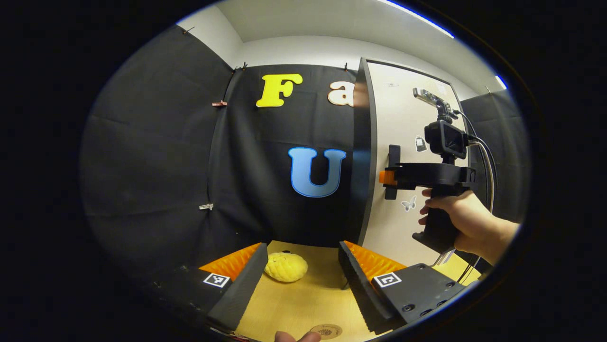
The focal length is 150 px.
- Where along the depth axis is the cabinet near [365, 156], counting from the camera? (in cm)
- 43 cm
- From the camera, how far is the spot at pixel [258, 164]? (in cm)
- 91 cm
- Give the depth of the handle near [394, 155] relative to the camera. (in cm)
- 32 cm
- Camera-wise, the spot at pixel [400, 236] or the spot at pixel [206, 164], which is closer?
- the spot at pixel [400, 236]
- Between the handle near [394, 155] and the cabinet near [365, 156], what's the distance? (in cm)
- 12 cm
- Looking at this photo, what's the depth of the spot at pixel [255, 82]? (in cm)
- 89 cm
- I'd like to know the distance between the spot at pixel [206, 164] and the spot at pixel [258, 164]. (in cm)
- 33 cm
